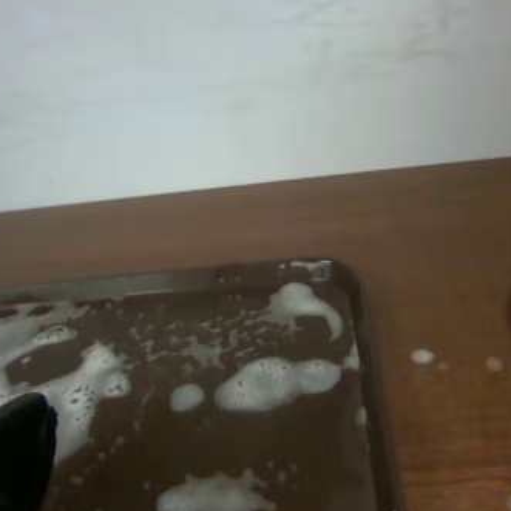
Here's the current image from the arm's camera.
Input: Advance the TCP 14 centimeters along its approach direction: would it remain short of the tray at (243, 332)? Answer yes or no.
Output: yes
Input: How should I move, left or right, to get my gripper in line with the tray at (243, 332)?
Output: left
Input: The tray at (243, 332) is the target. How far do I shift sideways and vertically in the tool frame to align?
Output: 3.8 centimeters to the left / 14.9 centimeters down
